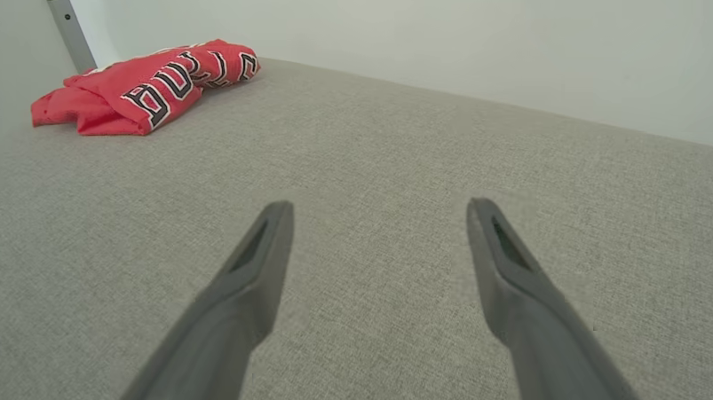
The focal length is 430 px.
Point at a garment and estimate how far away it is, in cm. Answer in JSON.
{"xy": [131, 95], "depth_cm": 38.6}
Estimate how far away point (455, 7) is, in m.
0.562
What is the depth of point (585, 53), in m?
0.506
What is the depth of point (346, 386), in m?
0.182
